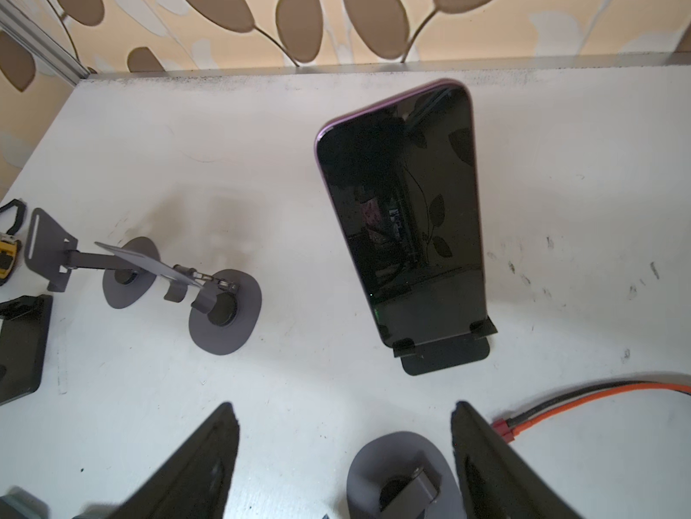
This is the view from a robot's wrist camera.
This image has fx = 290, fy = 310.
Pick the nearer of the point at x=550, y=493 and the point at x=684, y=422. the point at x=550, y=493
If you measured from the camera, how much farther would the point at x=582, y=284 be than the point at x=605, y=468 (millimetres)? 36 millimetres
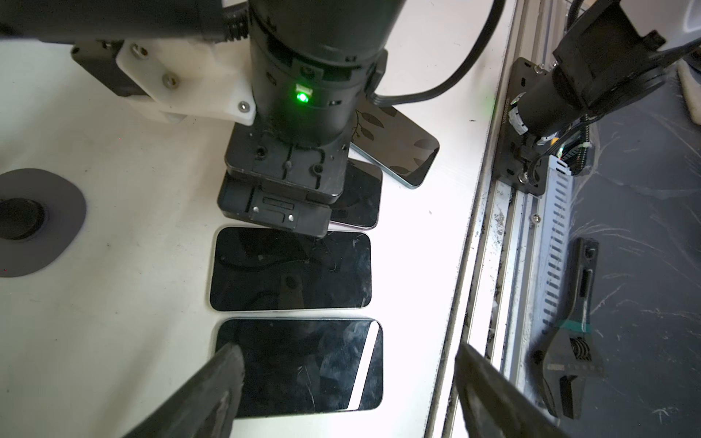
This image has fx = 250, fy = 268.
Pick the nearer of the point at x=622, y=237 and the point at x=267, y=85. the point at x=267, y=85
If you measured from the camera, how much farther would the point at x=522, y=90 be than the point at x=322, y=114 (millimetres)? 237 millimetres
